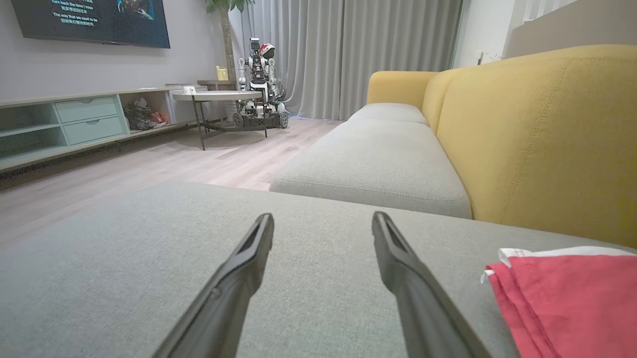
Compare the depth of the point at (270, 110) and the point at (365, 275); which is closer to the camera? Tell me briefly.
=> Pretty sure it's the point at (365, 275).
Compare the depth of the point at (419, 70) and the point at (518, 169); which is closer to the camera? Tell me briefly.
=> Pretty sure it's the point at (518, 169).
Compare the depth of the point at (227, 102) and the point at (122, 159); which is closer to the camera? Tell me briefly.
=> Pretty sure it's the point at (122, 159).
how far away is the point at (267, 114) from the camera in this shot
Roughly is fine. Tell me briefly.
=> Roughly 3.1 m from the viewpoint.
How far from the point at (270, 110) is the point at (227, 102)? Roughly is fine. Tell me briefly.
=> Close to 0.8 m.
